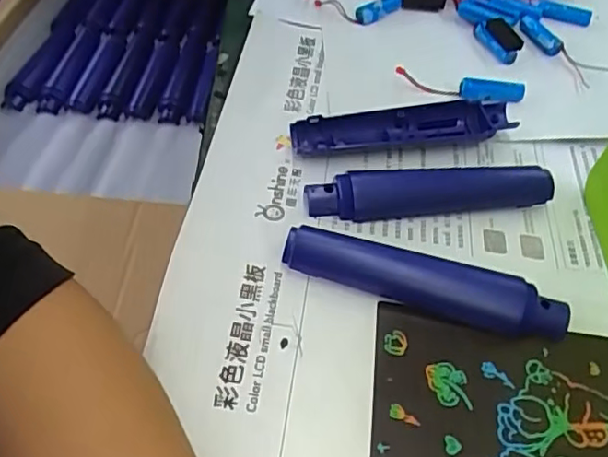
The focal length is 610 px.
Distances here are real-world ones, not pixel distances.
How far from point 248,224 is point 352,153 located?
0.09 m

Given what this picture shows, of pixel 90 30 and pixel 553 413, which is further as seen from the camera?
pixel 90 30

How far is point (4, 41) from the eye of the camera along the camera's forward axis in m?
0.79

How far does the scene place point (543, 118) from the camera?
504 millimetres

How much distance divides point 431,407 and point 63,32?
0.67 metres

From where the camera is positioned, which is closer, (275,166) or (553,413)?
(553,413)

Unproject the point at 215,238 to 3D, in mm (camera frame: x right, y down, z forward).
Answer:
(-56, 6, 386)

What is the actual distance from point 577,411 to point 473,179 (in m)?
0.16

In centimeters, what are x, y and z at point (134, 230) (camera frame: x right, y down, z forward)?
(-15.8, 0.2, 56.9)

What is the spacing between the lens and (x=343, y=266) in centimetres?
36.0

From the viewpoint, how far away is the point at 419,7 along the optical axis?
0.55 m

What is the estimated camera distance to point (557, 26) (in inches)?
21.34

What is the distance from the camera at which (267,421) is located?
308mm

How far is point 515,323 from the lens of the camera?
356 millimetres

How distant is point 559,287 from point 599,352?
0.143 ft

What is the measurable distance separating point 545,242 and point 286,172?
0.581 feet

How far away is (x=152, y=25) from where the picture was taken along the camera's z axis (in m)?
0.78

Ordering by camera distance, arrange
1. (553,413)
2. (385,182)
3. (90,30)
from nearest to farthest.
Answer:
(553,413) → (385,182) → (90,30)

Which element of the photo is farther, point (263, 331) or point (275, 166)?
point (275, 166)

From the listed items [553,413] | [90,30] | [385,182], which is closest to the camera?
[553,413]

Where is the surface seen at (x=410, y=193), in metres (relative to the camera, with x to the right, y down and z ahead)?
(0.070, -0.023, 0.401)

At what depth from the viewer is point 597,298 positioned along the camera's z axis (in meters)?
0.37

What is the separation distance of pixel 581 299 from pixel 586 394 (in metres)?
0.06
